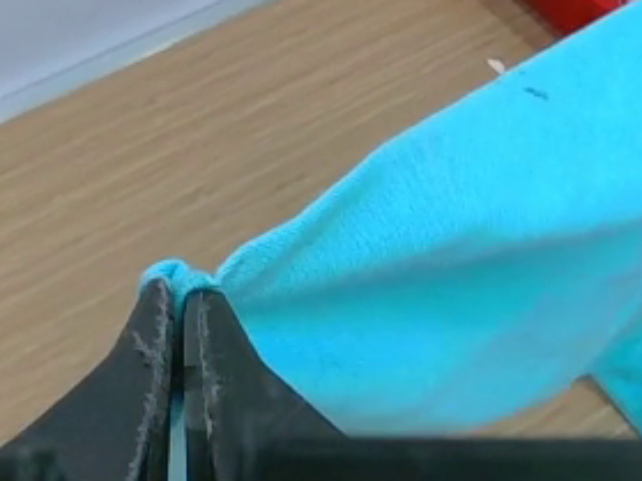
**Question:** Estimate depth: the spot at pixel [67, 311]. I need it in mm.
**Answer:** About 691 mm.

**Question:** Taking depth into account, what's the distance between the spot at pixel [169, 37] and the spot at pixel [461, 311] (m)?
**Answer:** About 0.719 m.

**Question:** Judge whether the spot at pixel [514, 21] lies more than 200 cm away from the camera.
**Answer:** Nope.

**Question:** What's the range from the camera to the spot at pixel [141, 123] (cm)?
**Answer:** About 79.4 cm.

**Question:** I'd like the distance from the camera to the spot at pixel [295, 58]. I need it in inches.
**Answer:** About 33.4 in.

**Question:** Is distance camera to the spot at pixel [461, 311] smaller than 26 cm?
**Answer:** Yep.

